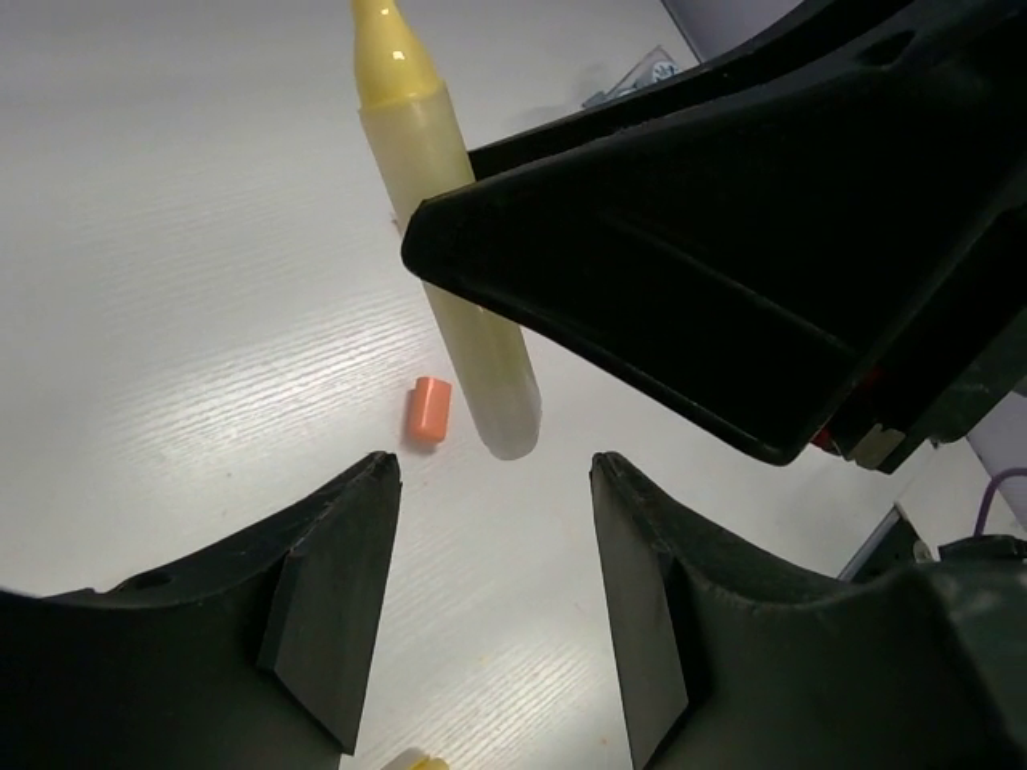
If the true camera distance of the orange marker @ <429, 405> were mistakenly recorded as the distance of the yellow marker @ <408, 116>, would the recorded value for the yellow marker @ <408, 116> be too high or too low? Return JSON.
Answer:
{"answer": "too high"}
If depth keying removed only the more distant of the orange marker @ <429, 405> and the yellow marker @ <408, 116>, would the yellow marker @ <408, 116> disappear from the picture? Return JSON.
Answer:
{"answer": "no"}
